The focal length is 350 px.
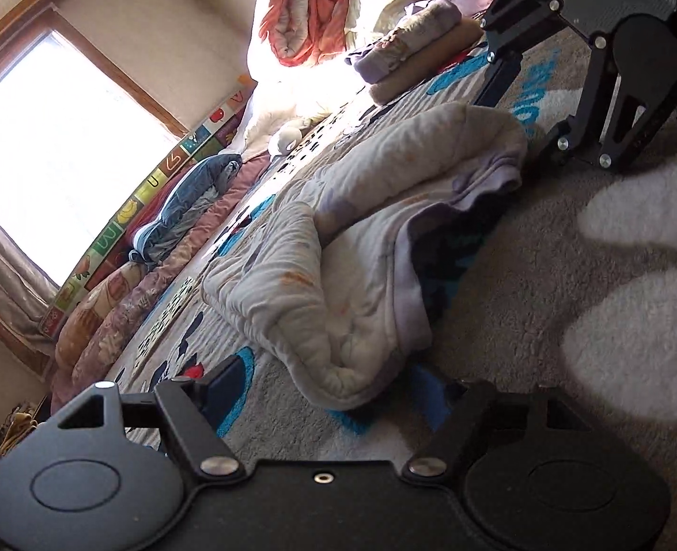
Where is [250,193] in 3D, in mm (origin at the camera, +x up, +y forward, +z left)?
(277, 1150, 297)

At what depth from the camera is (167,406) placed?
76 mm

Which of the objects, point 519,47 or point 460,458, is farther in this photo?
point 519,47

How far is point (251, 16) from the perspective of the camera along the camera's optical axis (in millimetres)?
1599

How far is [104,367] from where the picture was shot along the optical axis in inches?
42.30

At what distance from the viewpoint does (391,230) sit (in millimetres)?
165

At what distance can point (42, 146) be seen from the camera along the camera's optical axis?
1.286 m

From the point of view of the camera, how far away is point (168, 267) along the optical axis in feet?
3.872

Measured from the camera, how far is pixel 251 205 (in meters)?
0.907

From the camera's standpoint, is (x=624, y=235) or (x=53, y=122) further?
(x=53, y=122)

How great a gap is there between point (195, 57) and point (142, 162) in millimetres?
693

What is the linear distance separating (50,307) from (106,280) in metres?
0.484

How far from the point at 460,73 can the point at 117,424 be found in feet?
1.547

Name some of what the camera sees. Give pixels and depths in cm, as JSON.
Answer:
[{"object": "grey plush blanket", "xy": [535, 283], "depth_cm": 11.7}, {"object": "cream padded garment", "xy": [360, 241], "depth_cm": 18.6}]

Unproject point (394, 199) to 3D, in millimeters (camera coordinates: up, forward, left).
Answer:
(46, 208, -34)

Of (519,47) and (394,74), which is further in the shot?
(394,74)

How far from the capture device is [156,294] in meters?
1.142

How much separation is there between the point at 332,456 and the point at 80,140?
6.629 feet
